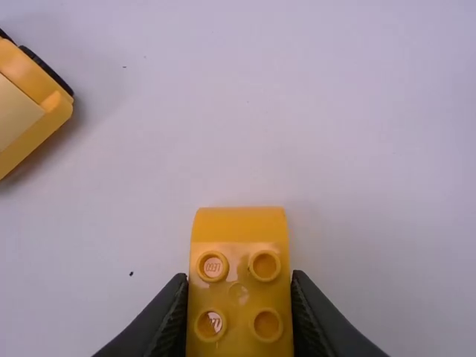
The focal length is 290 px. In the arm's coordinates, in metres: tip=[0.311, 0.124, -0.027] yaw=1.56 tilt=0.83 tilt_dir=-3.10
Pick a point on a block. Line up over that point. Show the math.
Block: pixel (239, 297)
Spot straight below the gripper: (241, 288)
Error right in the image ≈ 0.000 m
Error up in the image ≈ -0.003 m
Image right, in the arm's axes = (cos(yaw), sin(yaw)) = (cos(1.56), sin(1.56)) = (0.011, 1.000)
Image up, in the arm's axes = (-sin(yaw), cos(yaw)) = (-1.000, 0.011)
Move = error right * image right + error up * image up = 0.000 * (0.011, 1.000) + (-0.003) * (-1.000, 0.011) = (0.003, 0.000) m
New position = tip + move = (0.311, 0.124) + (0.003, 0.000) = (0.314, 0.124) m
Length of the move = sqrt(0.003^2 + 0.000^2) = 0.003 m
Lined up already (within 0.02 m)? 0.003 < 0.02, so yes
